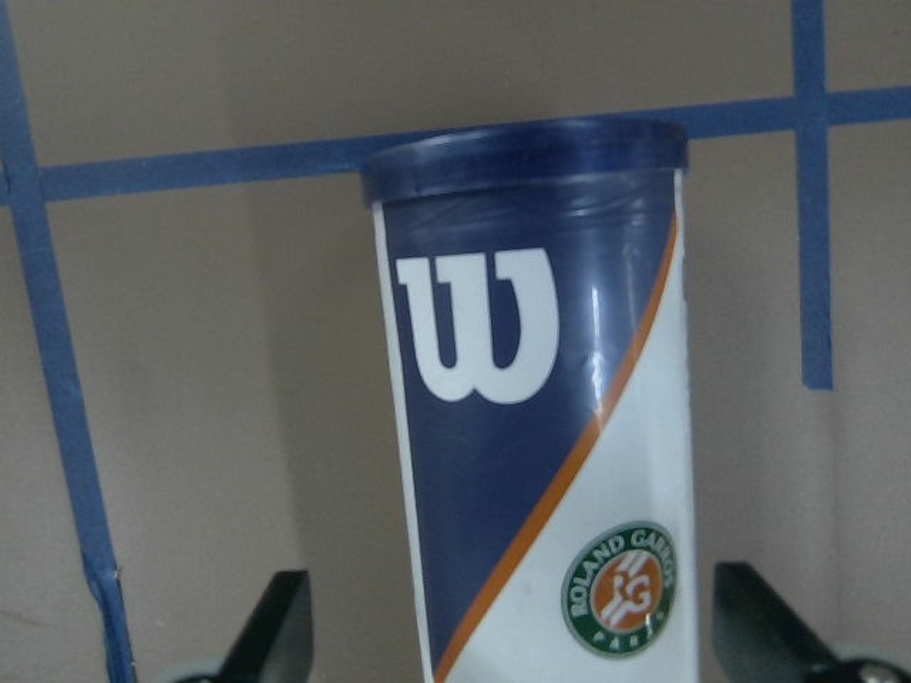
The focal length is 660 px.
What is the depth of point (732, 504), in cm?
21.5
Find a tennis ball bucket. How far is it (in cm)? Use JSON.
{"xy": [530, 238], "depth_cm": 13.1}
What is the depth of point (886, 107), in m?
0.200
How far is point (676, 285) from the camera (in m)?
0.144
